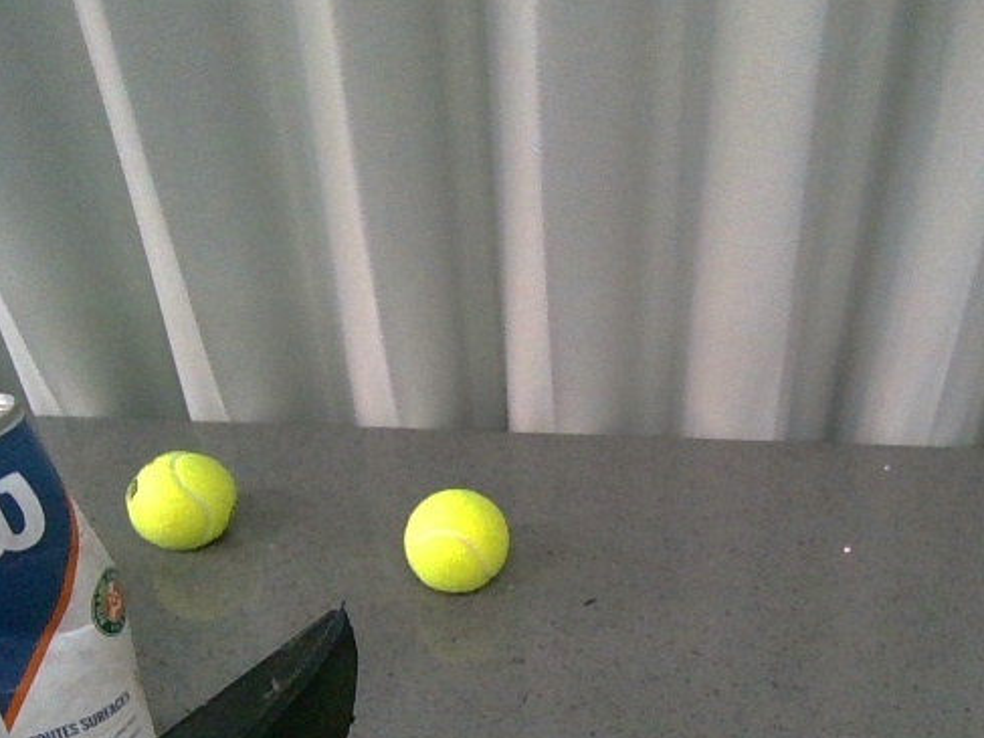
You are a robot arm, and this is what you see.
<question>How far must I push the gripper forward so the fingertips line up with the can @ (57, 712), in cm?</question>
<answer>12.6cm.</answer>
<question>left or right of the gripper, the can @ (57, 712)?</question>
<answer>Left!</answer>
